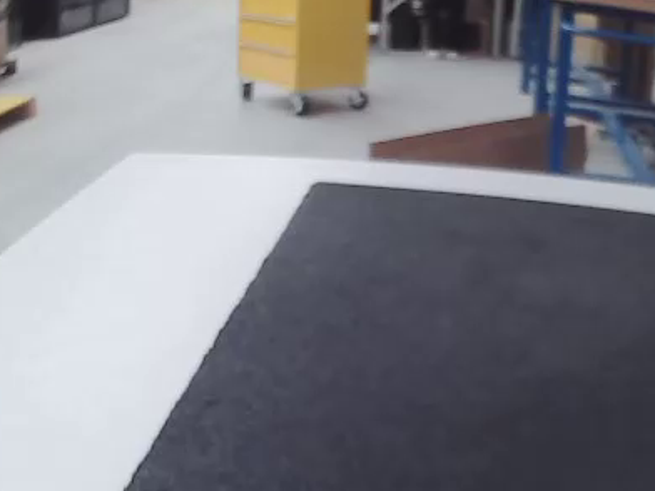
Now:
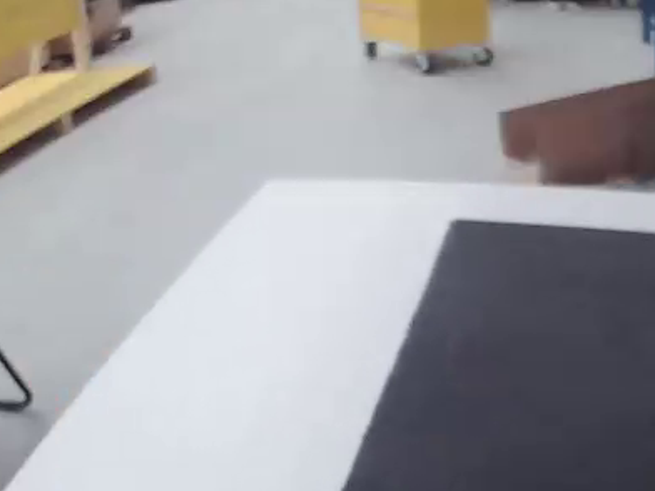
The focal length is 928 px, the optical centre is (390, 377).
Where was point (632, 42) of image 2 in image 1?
[510, 92]
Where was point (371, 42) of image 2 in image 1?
[248, 83]
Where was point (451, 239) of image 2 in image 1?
[313, 198]
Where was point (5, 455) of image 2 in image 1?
out of view
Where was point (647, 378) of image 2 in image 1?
[518, 313]
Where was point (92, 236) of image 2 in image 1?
out of view
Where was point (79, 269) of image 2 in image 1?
out of view
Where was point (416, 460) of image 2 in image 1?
[264, 375]
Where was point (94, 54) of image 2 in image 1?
out of view
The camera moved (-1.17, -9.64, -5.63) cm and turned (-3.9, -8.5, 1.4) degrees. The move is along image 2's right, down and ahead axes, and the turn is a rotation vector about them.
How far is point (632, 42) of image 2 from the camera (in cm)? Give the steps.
Same point in image 1: (510, 92)
Lens distortion: too large to triangulate
Estimated depth: about 567.1 cm
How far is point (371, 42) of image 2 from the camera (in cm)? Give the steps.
Same point in image 1: (248, 83)
Lens distortion: too large to triangulate
Estimated depth: about 541.0 cm
